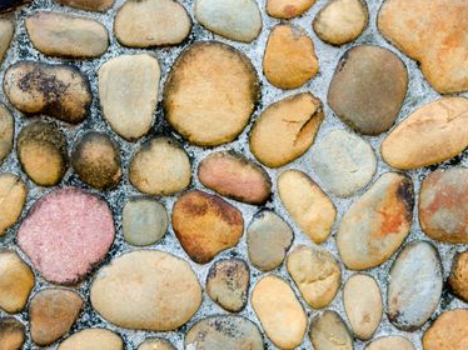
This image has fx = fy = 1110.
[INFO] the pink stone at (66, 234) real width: 9.3 centimetres
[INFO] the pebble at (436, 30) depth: 108.3 centimetres
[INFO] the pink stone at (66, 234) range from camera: 108.9 centimetres
